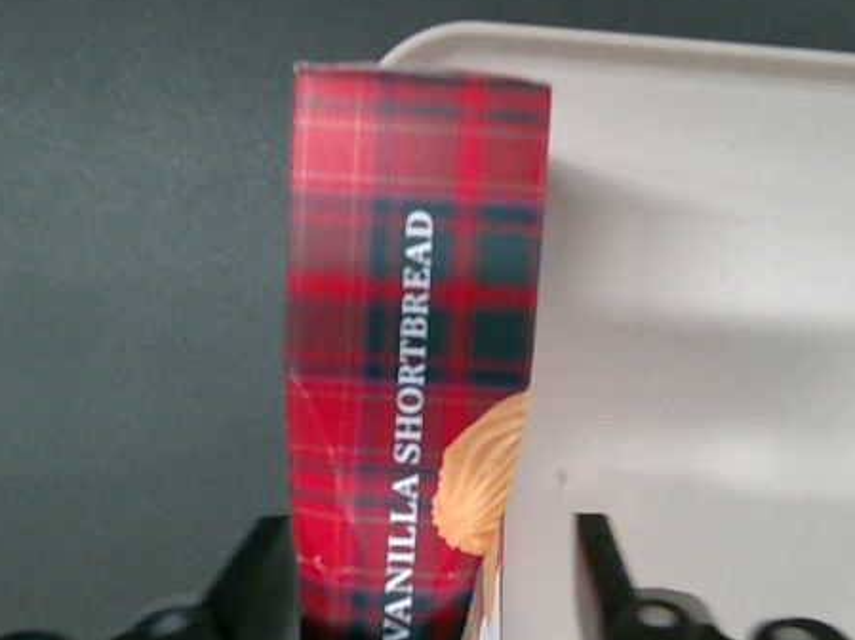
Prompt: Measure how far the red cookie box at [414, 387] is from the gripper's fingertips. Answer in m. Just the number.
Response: 0.060

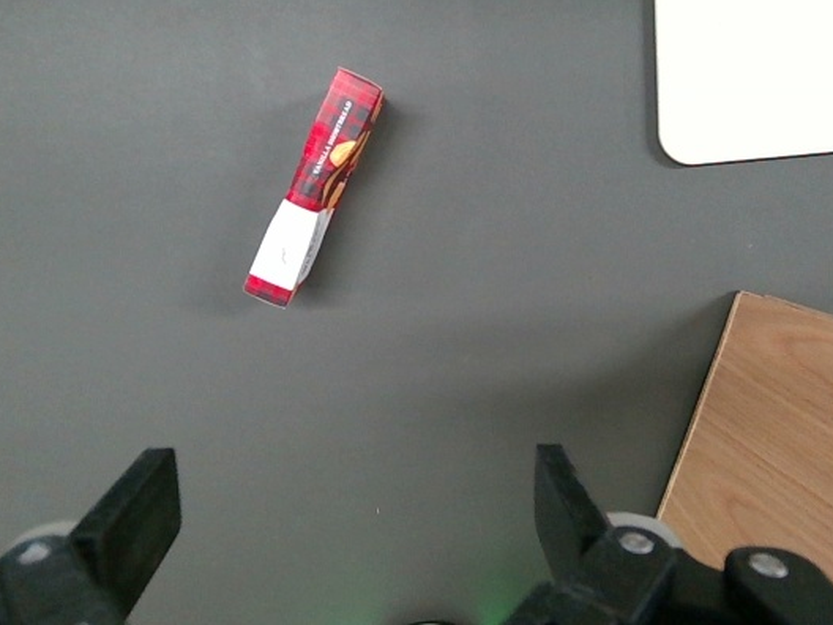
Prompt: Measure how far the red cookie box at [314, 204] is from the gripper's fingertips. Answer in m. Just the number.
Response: 0.375

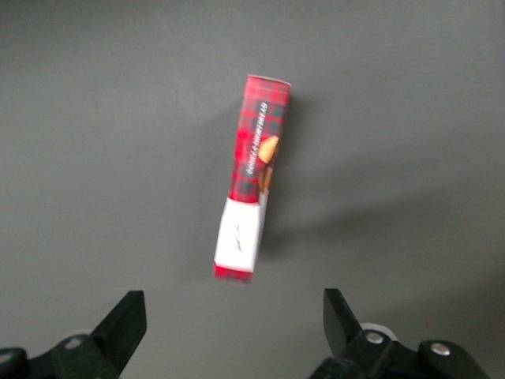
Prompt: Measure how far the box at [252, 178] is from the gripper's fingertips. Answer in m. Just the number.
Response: 0.146

